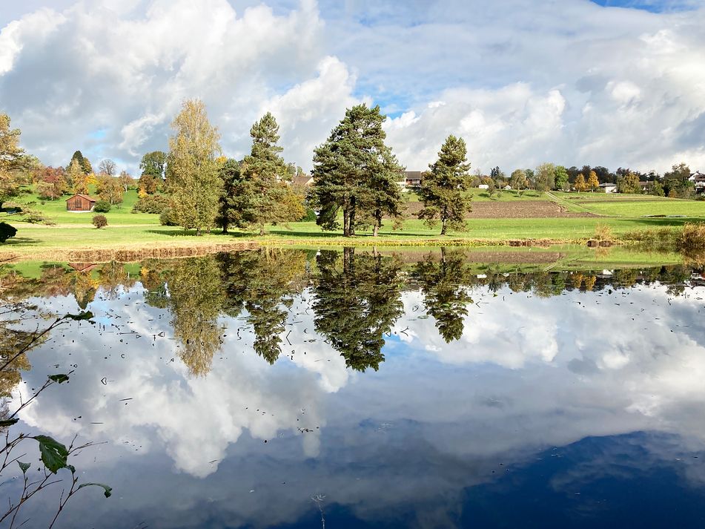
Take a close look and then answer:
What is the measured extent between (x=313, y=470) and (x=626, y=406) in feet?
18.6

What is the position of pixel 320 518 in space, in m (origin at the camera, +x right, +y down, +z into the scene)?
(-0.35, 2.82, 6.08)

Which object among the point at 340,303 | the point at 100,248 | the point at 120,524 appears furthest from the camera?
the point at 100,248

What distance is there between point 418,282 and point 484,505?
1821cm

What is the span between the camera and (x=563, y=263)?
1303 inches

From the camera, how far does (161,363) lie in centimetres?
1210

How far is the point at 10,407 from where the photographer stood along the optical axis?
29.4ft

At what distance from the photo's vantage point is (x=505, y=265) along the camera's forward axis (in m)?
32.0

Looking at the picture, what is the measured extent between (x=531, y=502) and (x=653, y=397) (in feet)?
16.1

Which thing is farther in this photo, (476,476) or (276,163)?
(276,163)

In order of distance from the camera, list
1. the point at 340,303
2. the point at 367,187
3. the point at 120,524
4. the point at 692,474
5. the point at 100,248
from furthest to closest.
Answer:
the point at 367,187 > the point at 100,248 > the point at 340,303 > the point at 692,474 > the point at 120,524

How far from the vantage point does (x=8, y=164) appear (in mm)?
37476

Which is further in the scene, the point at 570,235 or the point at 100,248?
the point at 570,235

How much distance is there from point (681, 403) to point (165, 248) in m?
35.5

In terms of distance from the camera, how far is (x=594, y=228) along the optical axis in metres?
61.0

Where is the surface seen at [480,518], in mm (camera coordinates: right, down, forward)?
(1414, 2805, 6068)

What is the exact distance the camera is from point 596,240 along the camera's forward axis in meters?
49.1

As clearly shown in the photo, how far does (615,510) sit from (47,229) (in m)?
67.5

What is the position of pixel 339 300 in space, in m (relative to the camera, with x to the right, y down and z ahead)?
(-0.46, 1.30, 19.70)

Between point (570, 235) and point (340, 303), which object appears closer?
point (340, 303)

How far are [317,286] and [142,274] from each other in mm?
10148

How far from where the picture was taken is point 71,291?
21.6 metres

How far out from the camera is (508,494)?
658 cm
